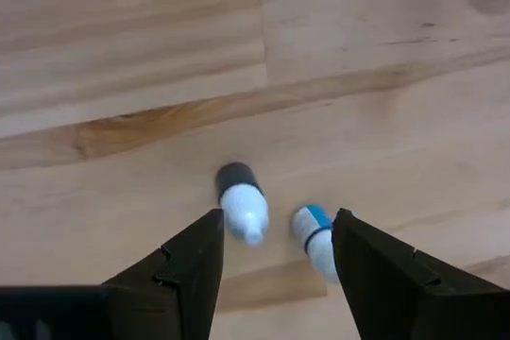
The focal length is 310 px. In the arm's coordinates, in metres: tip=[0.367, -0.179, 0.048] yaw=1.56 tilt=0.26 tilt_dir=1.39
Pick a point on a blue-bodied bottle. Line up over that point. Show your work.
Blue-bodied bottle: pixel (314, 235)
Spot straight below the gripper: (259, 189)
Offset right in the picture ≈ 0.021 m
Offset up in the picture ≈ -0.019 m
Picture right, in the arm's axes = (cos(yaw), sin(yaw)) = (cos(1.56), sin(1.56)) = (0.011, 1.000)
Picture up, in the arm's axes = (-sin(yaw), cos(yaw)) = (-1.000, 0.011)
Move = offset right × picture right + offset up × picture up = 0.021 × (0.011, 1.000) + (-0.019) × (-1.000, 0.011) = (0.019, 0.021) m
Goal = tip + move = (0.367, -0.179) + (0.019, 0.021) = (0.386, -0.158) m
Length of the move = √(0.019² + 0.021²) = 0.028 m
Lined up already (within 0.02 m)? 0.028 ≥ 0.02, so no
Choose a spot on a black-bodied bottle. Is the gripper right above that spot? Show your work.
Black-bodied bottle: pixel (239, 196)
Spot straight below the gripper: (259, 189)
Offset right in the picture ≈ -0.013 m
Offset up in the picture ≈ 0.007 m, after correcting for the viewing angle (in raw pixels, the point is below the landing spot)
Picture right, in the arm's axes = (cos(yaw), sin(yaw)) = (cos(1.56), sin(1.56)) = (0.011, 1.000)
Picture up, in the arm's axes = (-sin(yaw), cos(yaw)) = (-1.000, 0.011)
Move = offset right × picture right + offset up × picture up = -0.013 × (0.011, 1.000) + 0.007 × (-1.000, 0.011) = (-0.007, -0.013) m
Goal = tip + move = (0.367, -0.179) + (-0.007, -0.013) = (0.360, -0.192) m
Length of the move = √((-0.007)² + (-0.013)²) = 0.015 m
Lined up (within 0.02 m)? 0.015 < 0.02, so yes
